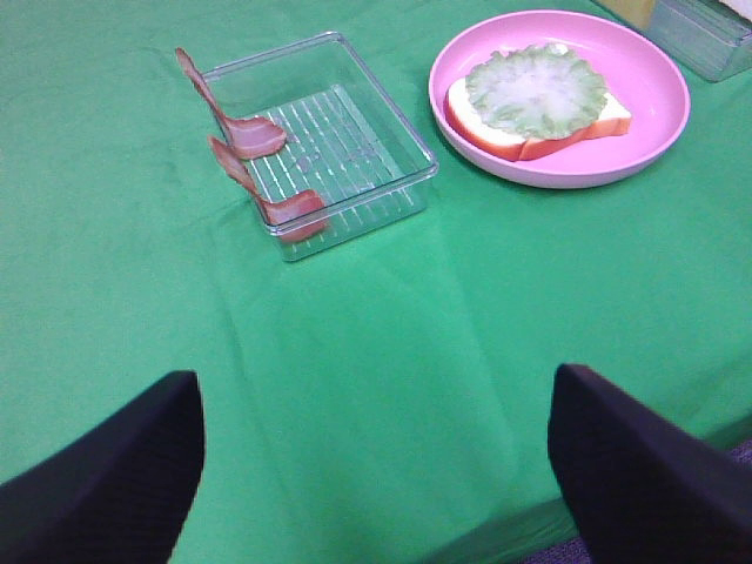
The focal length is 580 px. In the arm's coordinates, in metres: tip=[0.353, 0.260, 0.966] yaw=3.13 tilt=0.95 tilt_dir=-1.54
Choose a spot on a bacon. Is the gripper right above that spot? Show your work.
Bacon: pixel (256, 138)
Spot straight below the gripper: (385, 554)
Gap right in the picture ≈ -0.108 m
Gap up in the picture ≈ 0.321 m
Picture right, in the arm's axes = (cos(yaw), sin(yaw)) = (cos(3.13), sin(3.13)) = (-1.000, 0.012)
Picture up, in the arm's axes = (-sin(yaw), cos(yaw)) = (-0.012, -1.000)
Move = gap right × picture right + gap up × picture up = -0.108 × (-1.000, 0.012) + 0.321 × (-0.012, -1.000) = (0.104, -0.322) m
Target = tip + move = (0.353, 0.260) + (0.104, -0.322) = (0.457, -0.062) m
Length of the move = √(0.104² + (-0.322)²) = 0.338 m
Lined up (within 0.02 m)? 0.338 ≥ 0.02, so no
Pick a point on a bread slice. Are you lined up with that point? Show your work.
Bread slice: pixel (508, 146)
Spot straight below the gripper: (385, 554)
Gap right in the picture ≈ 0.101 m
Gap up in the picture ≈ 0.287 m
Picture right, in the arm's axes = (cos(yaw), sin(yaw)) = (cos(3.13), sin(3.13)) = (-1.000, 0.012)
Picture up, in the arm's axes = (-sin(yaw), cos(yaw)) = (-0.012, -1.000)
Move = gap right × picture right + gap up × picture up = 0.101 × (-1.000, 0.012) + 0.287 × (-0.012, -1.000) = (-0.104, -0.286) m
Target = tip + move = (0.353, 0.260) + (-0.104, -0.286) = (0.249, -0.026) m
Length of the move = √((-0.104)² + (-0.286)²) = 0.304 m
Lined up (within 0.02 m)? 0.304 ≥ 0.02, so no
